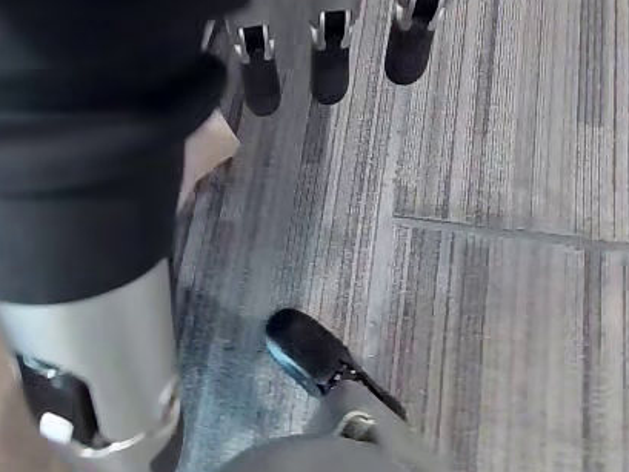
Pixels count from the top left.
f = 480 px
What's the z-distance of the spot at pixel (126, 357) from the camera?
Around 3.8 in
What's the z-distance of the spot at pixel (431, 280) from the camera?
Around 24.5 in
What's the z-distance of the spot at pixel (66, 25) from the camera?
Around 1.9 in
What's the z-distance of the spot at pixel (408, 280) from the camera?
Around 24.5 in
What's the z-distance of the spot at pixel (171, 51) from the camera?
Around 2.3 in
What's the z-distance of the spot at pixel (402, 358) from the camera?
Around 23.8 in
